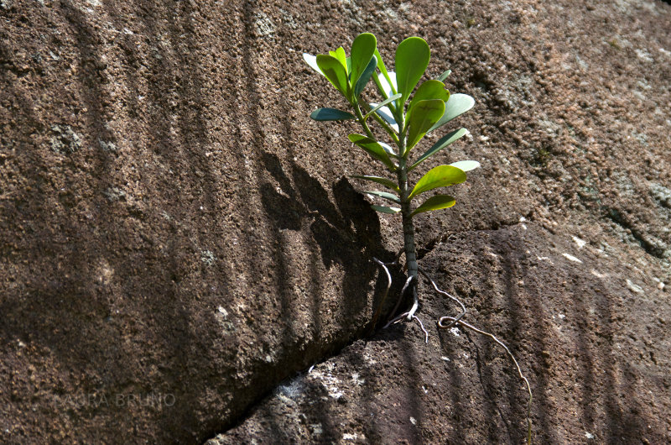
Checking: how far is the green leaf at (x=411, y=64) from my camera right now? 0.751 m
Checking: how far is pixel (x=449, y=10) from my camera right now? 1.001 m
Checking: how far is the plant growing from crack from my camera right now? 0.785 m
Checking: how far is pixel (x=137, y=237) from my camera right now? 0.695 m
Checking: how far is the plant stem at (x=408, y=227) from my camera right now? 0.799 m
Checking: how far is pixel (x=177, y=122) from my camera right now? 0.748 m
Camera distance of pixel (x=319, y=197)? 0.794 m
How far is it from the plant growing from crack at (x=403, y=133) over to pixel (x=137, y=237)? 0.255 m
